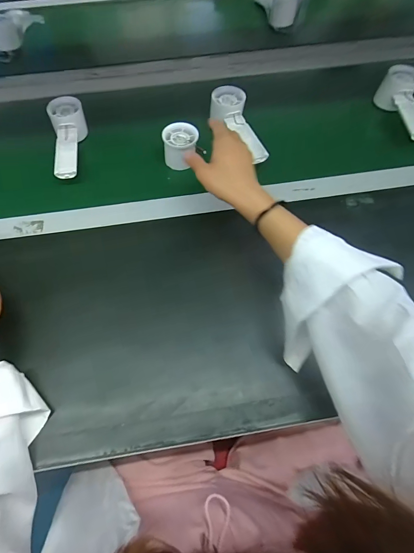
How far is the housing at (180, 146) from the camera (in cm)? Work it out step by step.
Edges: (180, 122), (180, 171)
Physical size ≈ 8.1 cm
Apparent size = 171 − 122 = 49 px
Focal length ≈ 320 px
Distance = focal length × physical size / apparent size = 320 × 8.1 / 49 = 52.9 cm
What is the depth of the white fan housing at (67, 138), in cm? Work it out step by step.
Edges: (63, 96), (73, 178)
Physical size ≈ 14.0 cm
Apparent size = √((73 − 63)² + (178 − 96)²) = 83 px
Distance = focal length × physical size / apparent size = 320 × 14.0 / 83 = 54.0 cm
